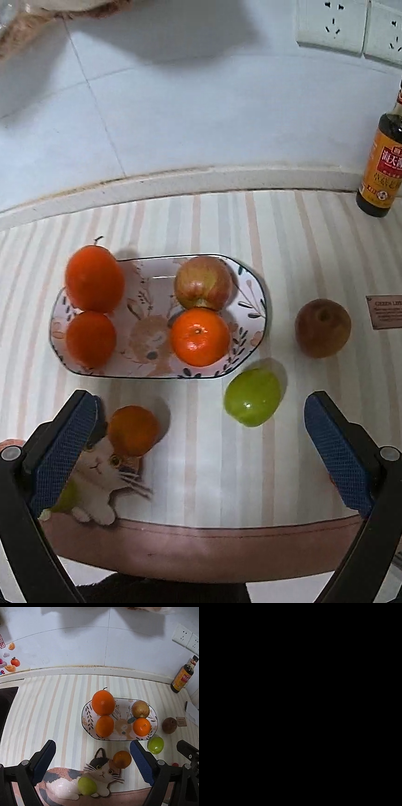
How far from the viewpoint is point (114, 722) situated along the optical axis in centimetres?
36.0

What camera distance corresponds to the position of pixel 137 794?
0.781 feet

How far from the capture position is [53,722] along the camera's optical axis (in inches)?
13.81

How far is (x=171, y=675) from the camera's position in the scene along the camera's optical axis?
467 millimetres

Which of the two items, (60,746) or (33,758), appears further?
(60,746)

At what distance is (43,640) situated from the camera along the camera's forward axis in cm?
31.1

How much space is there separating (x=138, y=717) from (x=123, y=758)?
0.482ft

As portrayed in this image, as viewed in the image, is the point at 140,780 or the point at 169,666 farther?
the point at 169,666

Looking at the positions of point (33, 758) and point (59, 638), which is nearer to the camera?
point (33, 758)

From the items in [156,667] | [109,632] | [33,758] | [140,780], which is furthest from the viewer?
[156,667]

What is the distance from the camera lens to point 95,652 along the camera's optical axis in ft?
1.27

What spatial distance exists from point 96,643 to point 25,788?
43.2cm

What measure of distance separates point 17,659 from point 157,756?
0.74 metres

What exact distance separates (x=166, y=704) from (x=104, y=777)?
414 mm

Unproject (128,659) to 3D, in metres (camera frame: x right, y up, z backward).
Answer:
(0.127, 0.206, -0.414)

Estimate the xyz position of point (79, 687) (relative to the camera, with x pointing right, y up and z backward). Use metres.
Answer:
(-0.084, 0.081, -0.438)

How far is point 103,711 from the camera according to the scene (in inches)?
12.58

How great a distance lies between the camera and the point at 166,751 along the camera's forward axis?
0.32 meters

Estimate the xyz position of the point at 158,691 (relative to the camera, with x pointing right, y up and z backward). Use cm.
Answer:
(29.4, 7.8, -46.4)

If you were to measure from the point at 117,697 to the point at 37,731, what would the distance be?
1.112 feet

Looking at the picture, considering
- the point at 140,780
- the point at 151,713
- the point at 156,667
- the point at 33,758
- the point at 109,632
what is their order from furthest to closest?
the point at 156,667
the point at 151,713
the point at 109,632
the point at 140,780
the point at 33,758

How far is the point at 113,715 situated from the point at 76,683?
21.6cm

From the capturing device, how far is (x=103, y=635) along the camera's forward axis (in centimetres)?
32.0
